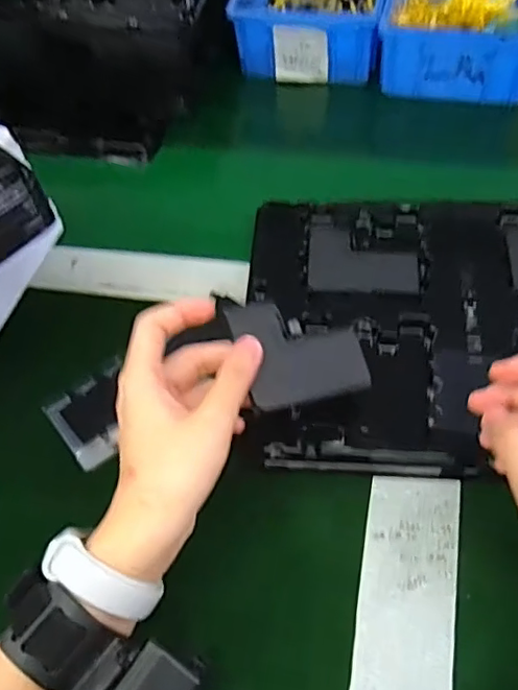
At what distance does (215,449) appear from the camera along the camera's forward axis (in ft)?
1.011

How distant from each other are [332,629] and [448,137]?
491mm

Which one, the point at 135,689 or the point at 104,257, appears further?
the point at 104,257

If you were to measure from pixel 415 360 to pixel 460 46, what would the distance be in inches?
11.57

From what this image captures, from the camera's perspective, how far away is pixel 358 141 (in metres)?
0.637

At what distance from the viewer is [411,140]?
0.625 metres

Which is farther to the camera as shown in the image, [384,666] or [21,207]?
[21,207]

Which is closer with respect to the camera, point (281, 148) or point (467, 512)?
point (467, 512)

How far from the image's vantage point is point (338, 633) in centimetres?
31.4

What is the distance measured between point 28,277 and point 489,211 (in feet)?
1.168

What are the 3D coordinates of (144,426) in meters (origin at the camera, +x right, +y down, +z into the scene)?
(-0.058, 0.042, 0.307)

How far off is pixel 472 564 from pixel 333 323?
174 millimetres

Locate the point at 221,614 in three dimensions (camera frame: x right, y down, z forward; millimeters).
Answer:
(-20, 145, 317)

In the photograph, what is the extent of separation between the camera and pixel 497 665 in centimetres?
30.0

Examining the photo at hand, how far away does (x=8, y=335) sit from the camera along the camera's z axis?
0.466 meters

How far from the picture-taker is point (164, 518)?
11.58 inches

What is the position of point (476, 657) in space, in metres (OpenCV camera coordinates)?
(0.113, 0.163, 0.303)

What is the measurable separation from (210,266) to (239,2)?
0.283 metres

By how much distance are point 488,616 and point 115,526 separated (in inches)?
7.96

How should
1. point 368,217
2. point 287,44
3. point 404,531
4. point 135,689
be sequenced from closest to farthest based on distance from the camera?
point 135,689 → point 404,531 → point 368,217 → point 287,44

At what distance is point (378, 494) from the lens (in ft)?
1.174

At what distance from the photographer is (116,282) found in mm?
486

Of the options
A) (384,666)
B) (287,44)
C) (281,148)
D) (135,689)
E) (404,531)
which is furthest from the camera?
(281,148)
